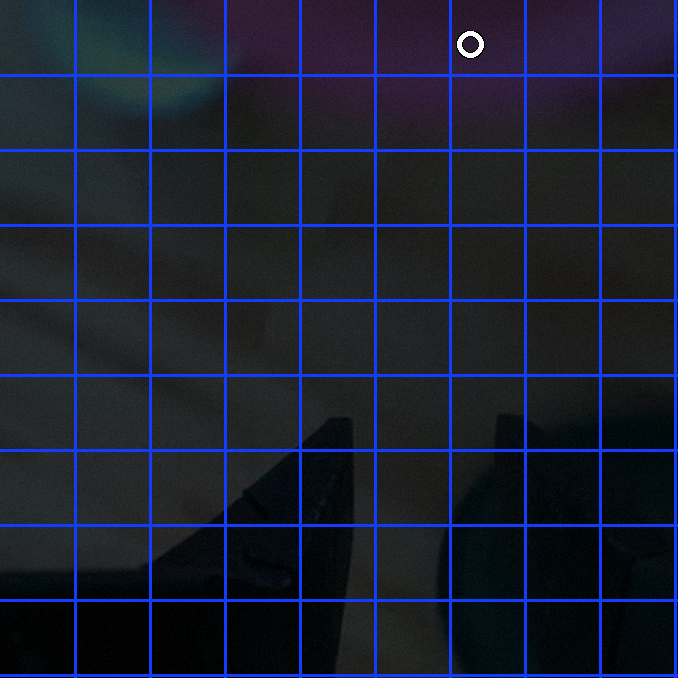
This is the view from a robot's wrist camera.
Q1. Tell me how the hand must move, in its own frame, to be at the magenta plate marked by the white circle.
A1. right 0.037 meters; up 0.084 meters; forward 0.220 meters

